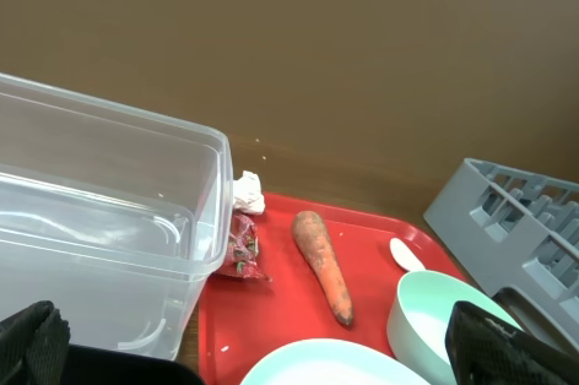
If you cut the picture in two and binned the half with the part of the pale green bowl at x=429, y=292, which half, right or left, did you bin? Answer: right
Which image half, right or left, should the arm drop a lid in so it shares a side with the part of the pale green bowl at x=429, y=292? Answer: right
